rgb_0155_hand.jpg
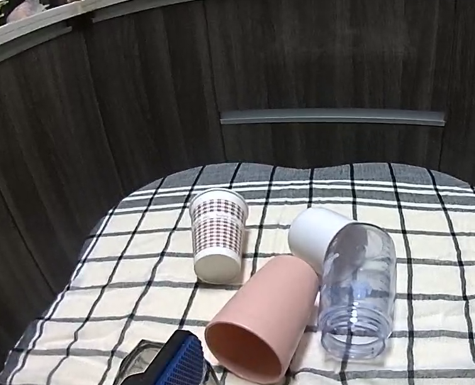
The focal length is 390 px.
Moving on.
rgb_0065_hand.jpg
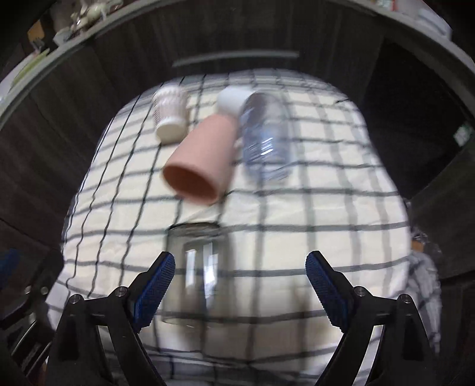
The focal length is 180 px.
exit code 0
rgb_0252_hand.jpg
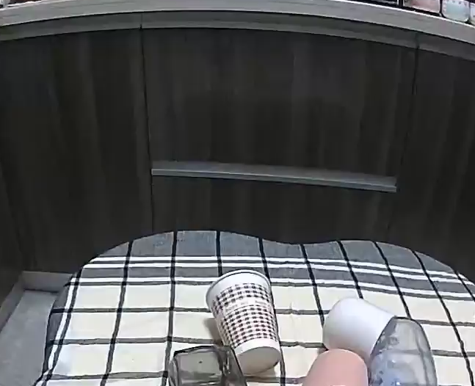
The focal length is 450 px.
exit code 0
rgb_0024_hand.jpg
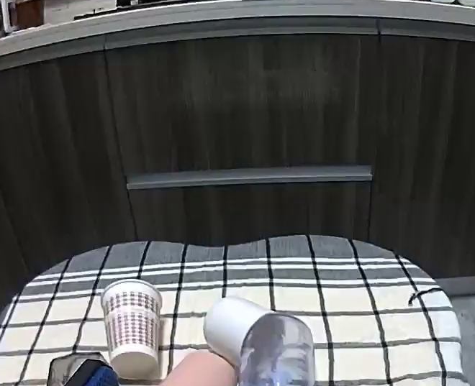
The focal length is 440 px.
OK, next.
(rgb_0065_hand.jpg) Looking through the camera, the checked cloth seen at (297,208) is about 22 cm away.
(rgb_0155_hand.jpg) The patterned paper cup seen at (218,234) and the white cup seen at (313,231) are 10 cm apart.
